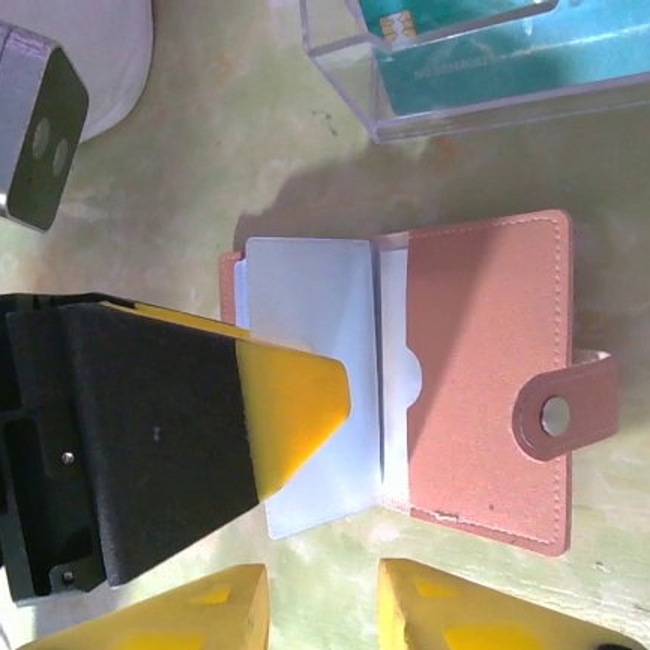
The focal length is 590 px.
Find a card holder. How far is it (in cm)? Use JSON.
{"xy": [485, 398], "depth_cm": 18.7}
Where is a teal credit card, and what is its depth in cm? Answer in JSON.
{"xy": [586, 41], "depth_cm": 16.1}
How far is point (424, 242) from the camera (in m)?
0.198
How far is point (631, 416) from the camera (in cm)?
17.8
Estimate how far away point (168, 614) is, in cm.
7.3
